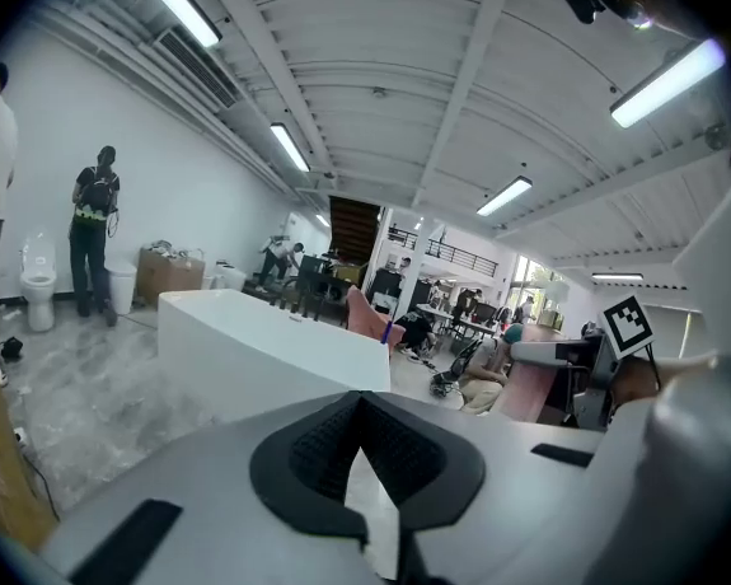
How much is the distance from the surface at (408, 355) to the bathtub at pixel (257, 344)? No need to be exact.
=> 2.7m
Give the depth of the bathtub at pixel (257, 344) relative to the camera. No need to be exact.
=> 0.8m
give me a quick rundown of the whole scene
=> It's a wide fisheye view from a gripper inside a big white workshop-like room with strip lights on the ceiling. Several people are around, with bathroom fixtures on the left and a cluttered work area further back. The gripper's dark fingers are at the bottom centre.
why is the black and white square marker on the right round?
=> It isn't round, it's square.
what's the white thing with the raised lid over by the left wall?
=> It's a toilet.
